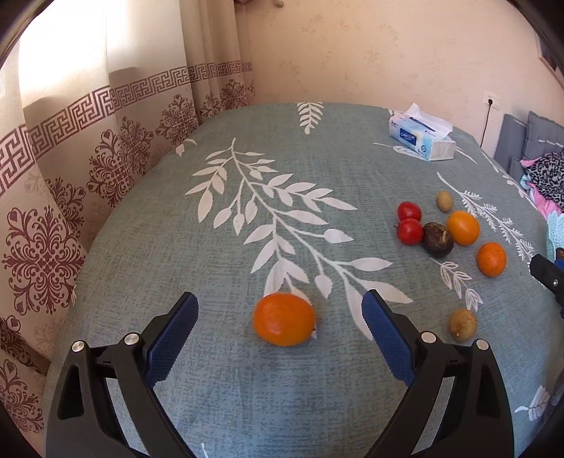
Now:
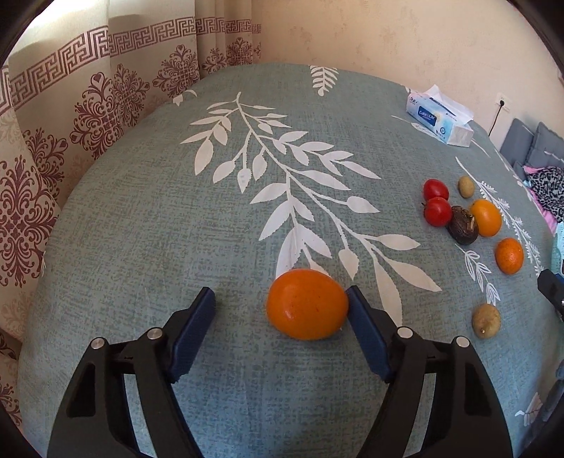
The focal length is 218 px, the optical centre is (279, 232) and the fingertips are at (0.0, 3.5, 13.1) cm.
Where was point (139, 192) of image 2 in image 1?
[154, 238]
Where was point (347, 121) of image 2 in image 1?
[329, 158]
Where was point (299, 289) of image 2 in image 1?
[274, 306]
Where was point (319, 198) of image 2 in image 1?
[300, 234]
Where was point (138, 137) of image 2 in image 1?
[148, 188]
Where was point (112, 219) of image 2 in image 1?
[134, 260]
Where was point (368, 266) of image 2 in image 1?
[339, 287]
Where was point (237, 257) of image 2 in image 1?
[234, 287]
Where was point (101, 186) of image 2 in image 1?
[122, 233]
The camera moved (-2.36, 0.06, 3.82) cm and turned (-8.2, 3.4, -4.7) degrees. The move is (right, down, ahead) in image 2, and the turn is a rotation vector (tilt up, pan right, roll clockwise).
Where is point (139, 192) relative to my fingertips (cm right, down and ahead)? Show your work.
Same point in image 1: (154, 238)
Lens distortion: too large to triangulate
Estimated depth ≈ 15.7 cm
Right of the camera ≈ -12.0 cm
Down from the camera ≈ -3.5 cm
Offset = (right, down, depth) − fingertips = (-12.0, -3.5, 15.7) − (0.0, 3.5, 13.1) = (-12.0, -7.0, 2.6) cm
Would closing now pinch that exact spot? no
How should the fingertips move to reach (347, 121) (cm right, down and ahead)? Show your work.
Same point in image 1: (329, 158)
Lens distortion: too large to triangulate
Estimated depth ≈ 26.1 cm
Right of the camera ≈ 9.4 cm
Down from the camera ≈ -15.4 cm
Offset = (right, down, depth) − fingertips = (9.4, -15.4, 26.1) − (0.0, 3.5, 13.1) = (9.4, -18.9, 13.0) cm
Would closing now pinch that exact spot? no
